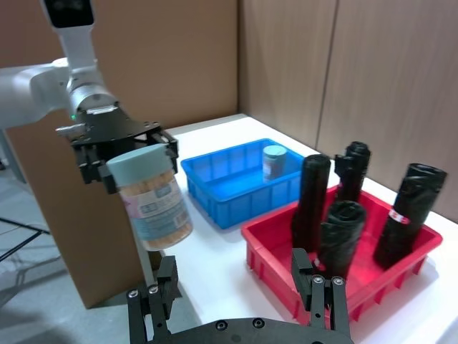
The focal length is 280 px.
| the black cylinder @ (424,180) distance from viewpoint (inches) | 14.2 |
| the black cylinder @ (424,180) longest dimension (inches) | 6.5 |
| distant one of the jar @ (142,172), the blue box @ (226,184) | blue box |
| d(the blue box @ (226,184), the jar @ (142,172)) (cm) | 43.5 |
